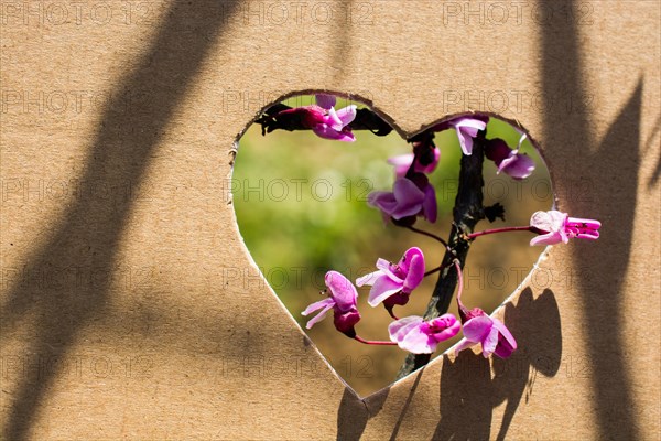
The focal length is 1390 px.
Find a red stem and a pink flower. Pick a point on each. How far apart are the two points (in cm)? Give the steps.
Red stem: pixel (501, 230), depth: about 29.5 cm
Pink flower: pixel (324, 118), depth: about 29.9 cm
Offset in the image plane: about 4.5 cm
Depth offset = 29.9 - 29.5 = 0.4 cm
Distance = sqrt(offset in the image plane^2 + depth offset^2) = sqrt(4.5^2 + 0.4^2) = 4.5 cm
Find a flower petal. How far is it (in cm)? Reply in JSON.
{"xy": [333, 133], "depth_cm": 30.1}
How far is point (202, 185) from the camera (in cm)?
29.3
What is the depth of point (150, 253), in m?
0.293
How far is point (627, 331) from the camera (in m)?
0.304
